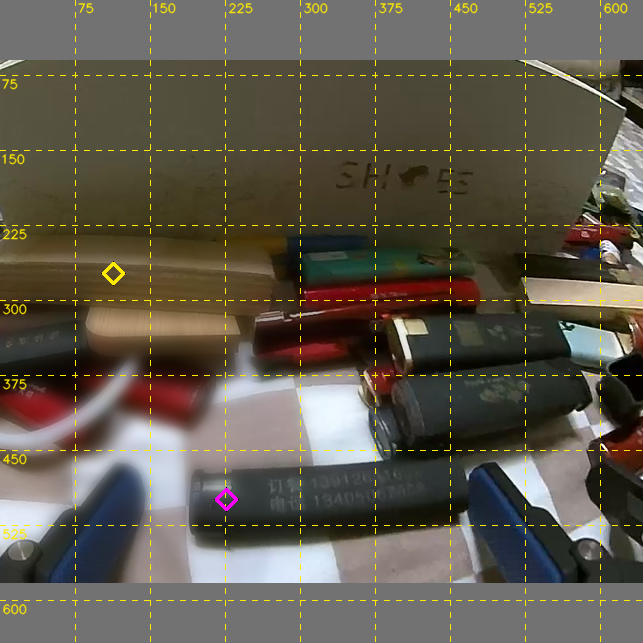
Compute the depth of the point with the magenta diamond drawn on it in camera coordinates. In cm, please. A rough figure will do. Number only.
9
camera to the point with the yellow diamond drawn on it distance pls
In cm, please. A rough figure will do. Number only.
12
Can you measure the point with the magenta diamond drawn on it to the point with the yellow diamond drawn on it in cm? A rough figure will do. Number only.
8
